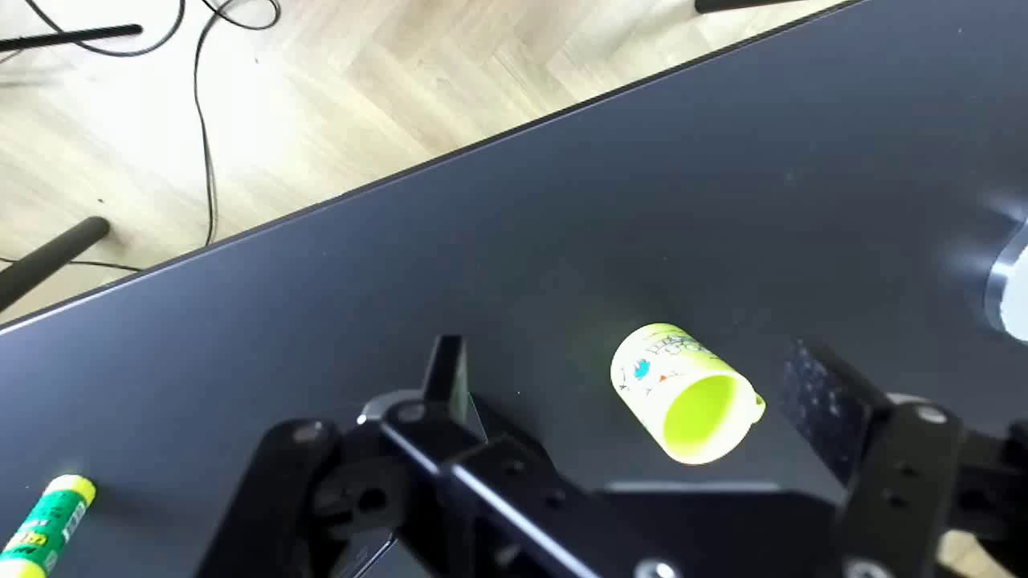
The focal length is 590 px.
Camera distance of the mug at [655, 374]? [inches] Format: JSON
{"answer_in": 18.9}
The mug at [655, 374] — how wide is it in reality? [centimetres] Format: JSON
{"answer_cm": 8.3}
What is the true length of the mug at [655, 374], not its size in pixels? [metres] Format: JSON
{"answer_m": 0.127}
